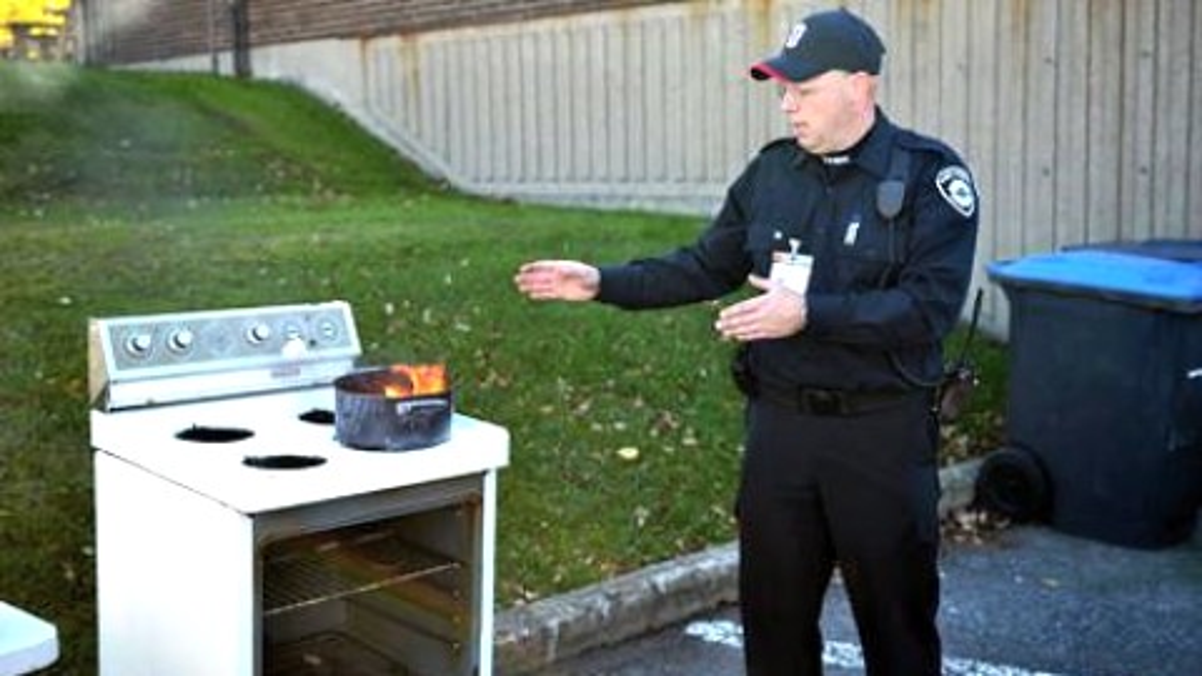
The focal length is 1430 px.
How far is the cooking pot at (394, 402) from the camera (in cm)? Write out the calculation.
Edge pixels: (334, 410), (453, 410)
Physical size ≈ 24.6 cm
Apparent size = 453 − 334 = 119 px
Depth = focal length × physical size / apparent size = 1430 × 24.6 / 119 = 295.6 cm
